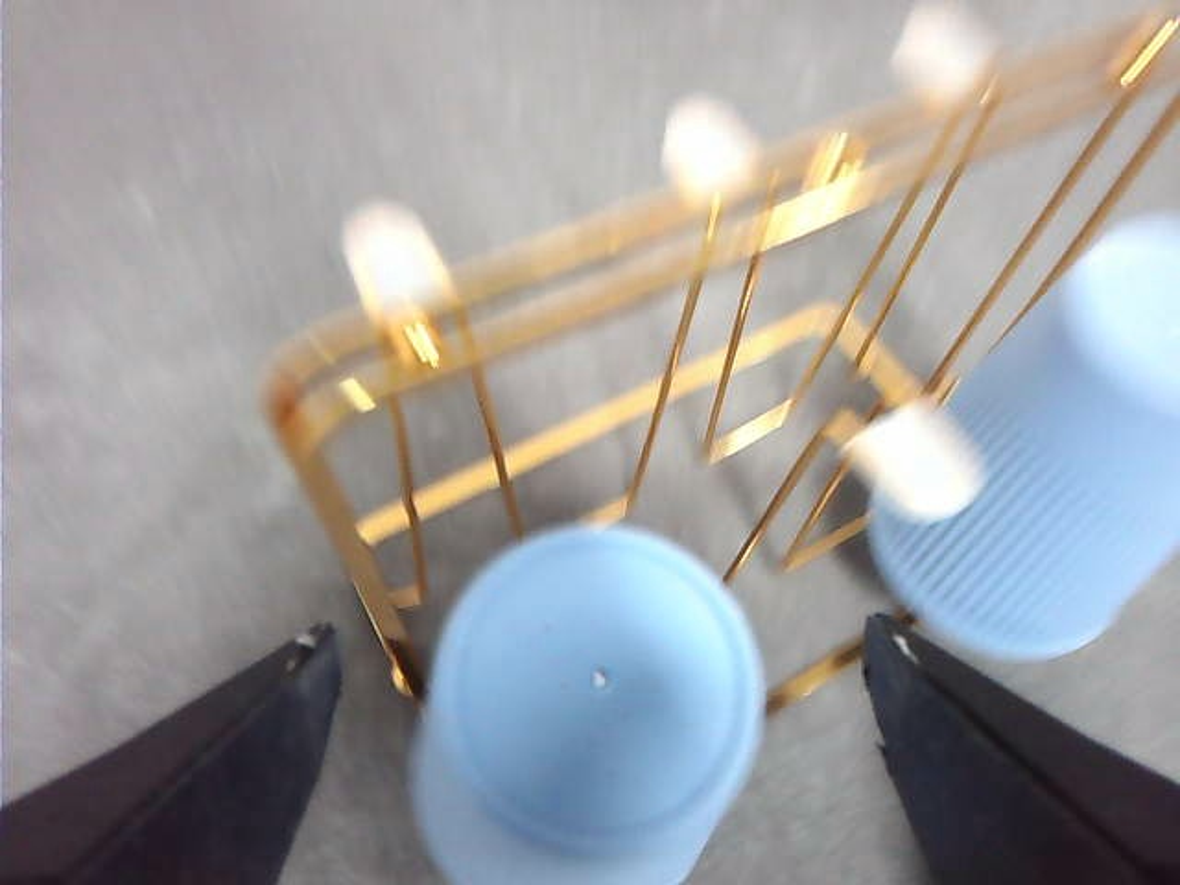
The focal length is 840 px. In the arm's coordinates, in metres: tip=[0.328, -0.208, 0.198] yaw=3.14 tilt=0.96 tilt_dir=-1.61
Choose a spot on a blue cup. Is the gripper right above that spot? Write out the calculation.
Blue cup: at (587, 738)
Where the gripper would land: (604, 698)
Gap right in the picture ≈ -0.003 m
Gap up in the picture ≈ -0.006 m
Picture right, in the arm's axes = (cos(yaw), sin(yaw)) = (cos(3.14), sin(3.14)) = (-1.000, 0.002)
Picture up, in the arm's axes = (-sin(yaw), cos(yaw)) = (-0.002, -1.000)
Move = gap right × picture right + gap up × picture up = -0.003 × (-1.000, 0.002) + (-0.006) × (-0.002, -1.000) = (0.003, 0.006) m
Target = tip + move = (0.328, -0.208) + (0.003, 0.006) = (0.331, -0.202) m
Length of the move = √(0.003² + 0.006²) = 0.007 m
Lined up (within 0.02 m)? 0.007 < 0.02, so yes
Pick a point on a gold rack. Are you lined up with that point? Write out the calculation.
Gold rack: at (882, 152)
Where the gripper would land: (604, 698)
Gap right in the picture ≈ 0.152 m
Gap up in the picture ≈ 0.328 m
Picture right, in the arm's axes = (cos(yaw), sin(yaw)) = (cos(3.14), sin(3.14)) = (-1.000, 0.002)
Picture up, in the arm's axes = (-sin(yaw), cos(yaw)) = (-0.002, -1.000)
Move = gap right × picture right + gap up × picture up = 0.152 × (-1.000, 0.002) + 0.328 × (-0.002, -1.000) = (-0.153, -0.328) m
Target = tip + move = (0.328, -0.208) + (-0.153, -0.328) = (0.175, -0.536) m
Length of the move = √((-0.153)² + (-0.328)²) = 0.362 m
Lined up (within 0.02 m)? 0.362 ≥ 0.02, so no
